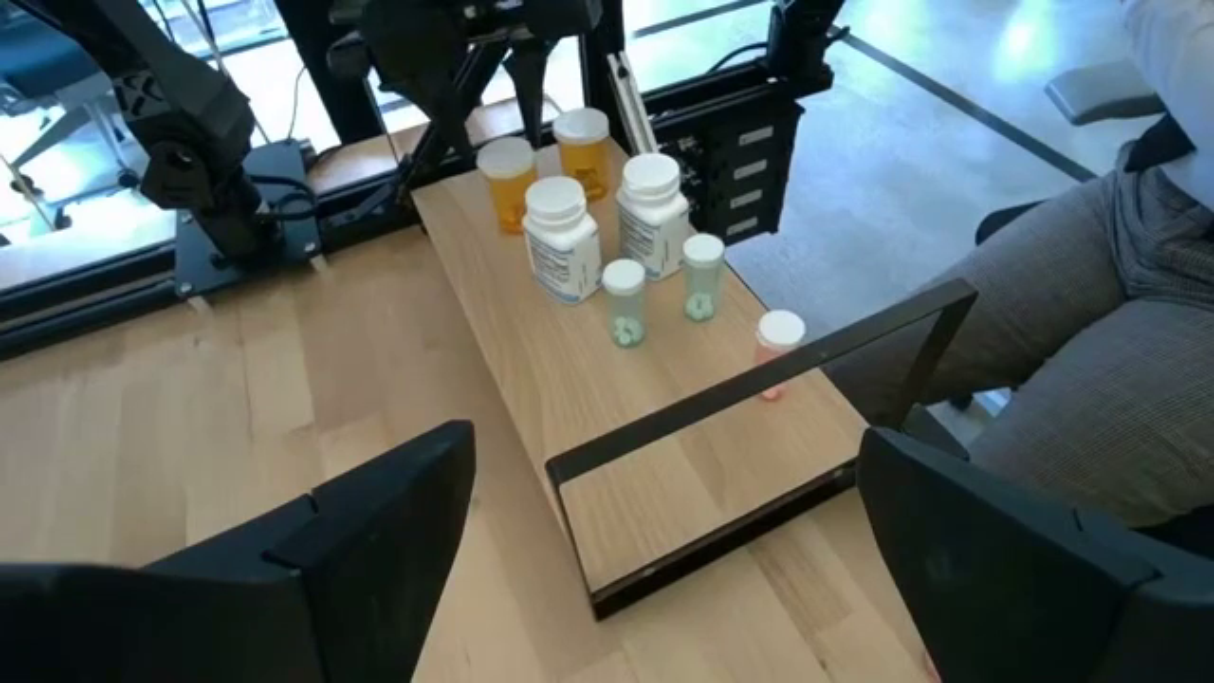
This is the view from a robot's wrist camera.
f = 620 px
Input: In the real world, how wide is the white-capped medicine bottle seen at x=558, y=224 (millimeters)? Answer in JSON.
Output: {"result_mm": 51}
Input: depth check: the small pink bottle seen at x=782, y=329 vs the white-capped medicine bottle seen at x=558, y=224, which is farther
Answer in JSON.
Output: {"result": "white-capped medicine bottle"}
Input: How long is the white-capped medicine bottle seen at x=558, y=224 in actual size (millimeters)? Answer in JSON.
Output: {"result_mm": 90}
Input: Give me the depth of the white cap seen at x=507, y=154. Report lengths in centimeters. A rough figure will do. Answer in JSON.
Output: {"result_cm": 47}
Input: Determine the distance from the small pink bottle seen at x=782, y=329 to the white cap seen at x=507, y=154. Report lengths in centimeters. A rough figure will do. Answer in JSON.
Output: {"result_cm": 25}
